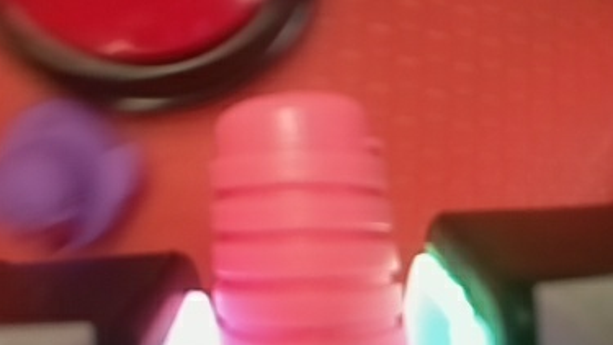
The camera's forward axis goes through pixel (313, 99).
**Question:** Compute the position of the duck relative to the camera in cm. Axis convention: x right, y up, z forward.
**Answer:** [-5.3, -1.6, 11.2]

